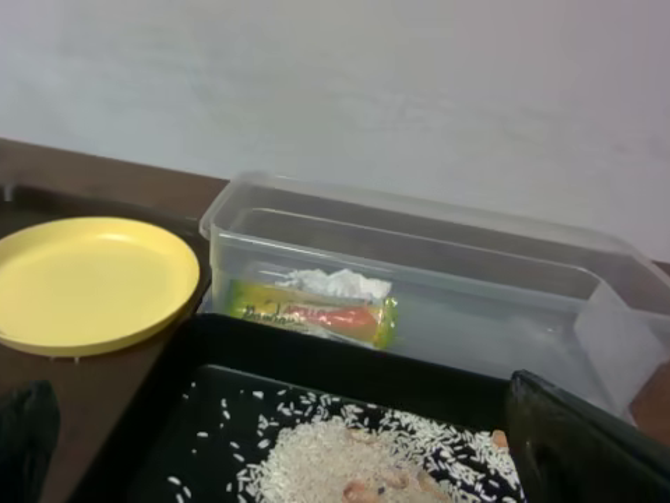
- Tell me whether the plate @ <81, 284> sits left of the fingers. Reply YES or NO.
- YES
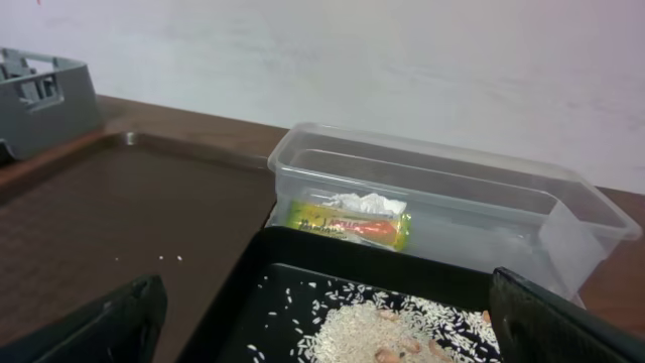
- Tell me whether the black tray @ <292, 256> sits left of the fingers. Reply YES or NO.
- YES
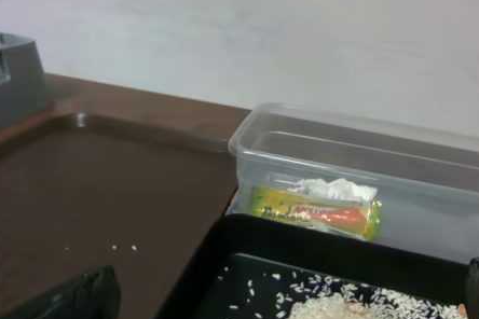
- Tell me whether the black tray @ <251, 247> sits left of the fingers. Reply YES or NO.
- YES
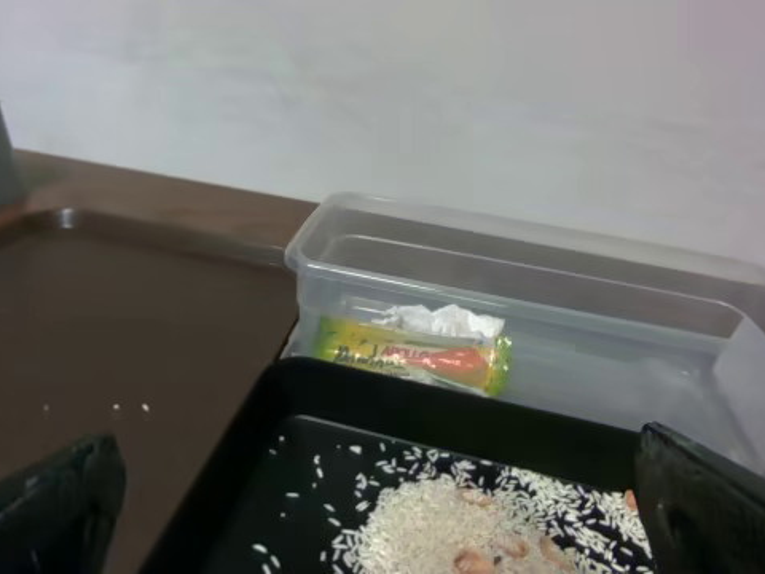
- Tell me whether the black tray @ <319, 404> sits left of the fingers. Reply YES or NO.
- YES
